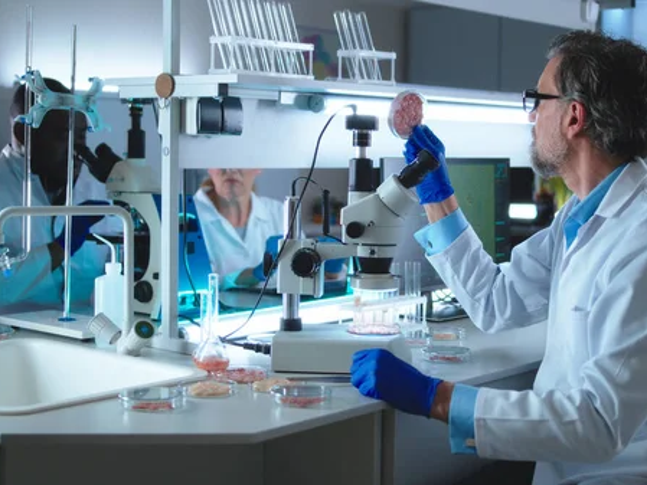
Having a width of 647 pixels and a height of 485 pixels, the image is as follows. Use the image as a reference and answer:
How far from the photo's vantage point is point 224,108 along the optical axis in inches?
83.6

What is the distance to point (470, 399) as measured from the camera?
64.6 inches

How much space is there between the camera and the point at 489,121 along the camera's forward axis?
3.17 metres

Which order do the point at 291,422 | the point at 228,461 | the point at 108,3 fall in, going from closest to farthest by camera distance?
the point at 291,422 → the point at 228,461 → the point at 108,3

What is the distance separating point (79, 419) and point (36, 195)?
1590 millimetres

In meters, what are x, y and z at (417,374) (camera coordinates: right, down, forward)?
(0.16, 0.23, 1.70)

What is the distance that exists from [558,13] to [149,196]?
5.10 feet

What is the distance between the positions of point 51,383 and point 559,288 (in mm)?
1099

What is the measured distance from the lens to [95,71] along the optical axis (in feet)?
14.4

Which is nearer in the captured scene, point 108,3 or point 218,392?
point 218,392

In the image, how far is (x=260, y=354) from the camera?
6.83 ft

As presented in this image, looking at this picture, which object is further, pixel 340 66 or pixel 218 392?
pixel 340 66

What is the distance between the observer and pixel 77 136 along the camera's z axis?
2.82 m

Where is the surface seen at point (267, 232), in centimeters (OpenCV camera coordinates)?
(-27, -5, 468)

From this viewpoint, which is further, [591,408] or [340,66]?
[340,66]

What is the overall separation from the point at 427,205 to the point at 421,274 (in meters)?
0.50

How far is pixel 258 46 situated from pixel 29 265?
994 millimetres

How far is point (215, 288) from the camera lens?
2033 mm

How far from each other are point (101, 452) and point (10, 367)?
46cm

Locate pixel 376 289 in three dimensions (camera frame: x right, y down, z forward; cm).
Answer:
(11, 10, 196)

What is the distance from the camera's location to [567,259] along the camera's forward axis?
1.88 m

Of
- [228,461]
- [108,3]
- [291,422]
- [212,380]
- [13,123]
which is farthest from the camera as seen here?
[108,3]

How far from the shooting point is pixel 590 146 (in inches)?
73.1
